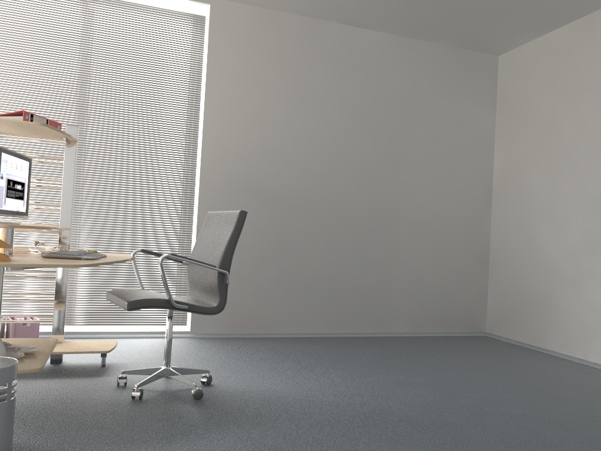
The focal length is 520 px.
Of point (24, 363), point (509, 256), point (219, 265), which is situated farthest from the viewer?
point (509, 256)

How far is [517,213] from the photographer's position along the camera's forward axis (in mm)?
5191

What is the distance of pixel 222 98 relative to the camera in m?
4.62

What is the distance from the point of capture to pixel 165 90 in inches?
179

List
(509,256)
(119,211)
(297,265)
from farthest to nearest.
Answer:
(509,256) > (297,265) > (119,211)

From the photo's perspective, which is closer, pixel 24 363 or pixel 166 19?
pixel 24 363

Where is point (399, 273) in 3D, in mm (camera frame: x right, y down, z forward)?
(986, 477, 5187)

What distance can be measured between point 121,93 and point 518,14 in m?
3.53

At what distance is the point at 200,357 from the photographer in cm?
380

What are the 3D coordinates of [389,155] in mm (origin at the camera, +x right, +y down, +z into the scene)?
(882, -690, 5161)

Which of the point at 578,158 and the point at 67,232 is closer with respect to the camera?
the point at 67,232

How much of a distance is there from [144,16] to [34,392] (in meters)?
3.18

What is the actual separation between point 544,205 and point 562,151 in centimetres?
52

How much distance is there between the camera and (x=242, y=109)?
4681 mm

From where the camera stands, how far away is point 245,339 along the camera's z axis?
4.57 meters

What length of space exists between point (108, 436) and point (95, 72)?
3.15m

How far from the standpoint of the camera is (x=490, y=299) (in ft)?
18.0

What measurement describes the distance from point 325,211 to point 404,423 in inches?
102

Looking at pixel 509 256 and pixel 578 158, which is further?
pixel 509 256

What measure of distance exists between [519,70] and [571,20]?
0.71 metres

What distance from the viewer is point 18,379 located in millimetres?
3001

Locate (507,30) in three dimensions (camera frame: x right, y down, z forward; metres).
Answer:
(1.97, -1.85, 4.95)

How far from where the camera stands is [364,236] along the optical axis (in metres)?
5.06
